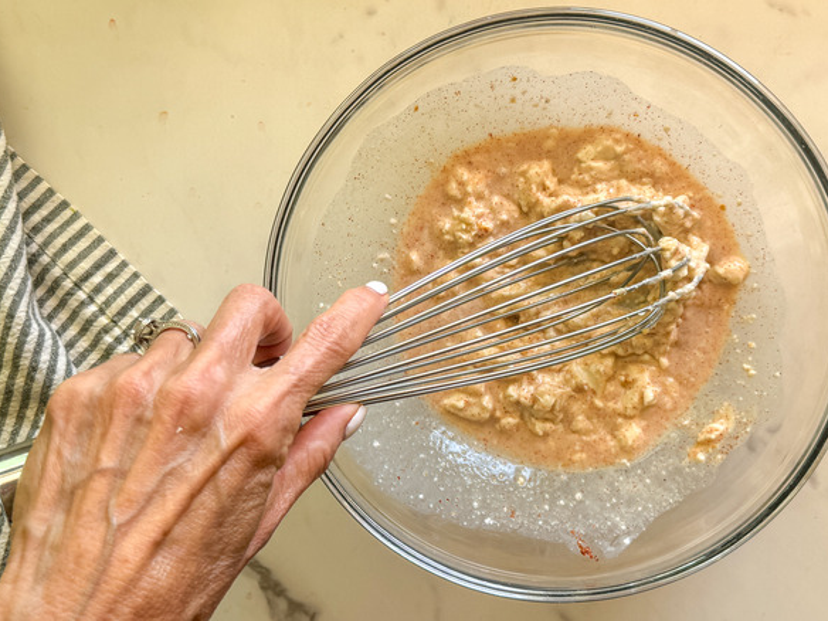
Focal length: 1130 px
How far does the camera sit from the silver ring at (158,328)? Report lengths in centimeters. About 36.6 cm
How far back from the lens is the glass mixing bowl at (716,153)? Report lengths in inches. About 16.3 in
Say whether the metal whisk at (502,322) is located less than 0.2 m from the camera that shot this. No
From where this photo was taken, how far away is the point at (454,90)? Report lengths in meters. About 0.421 m
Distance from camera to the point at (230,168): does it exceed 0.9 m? No
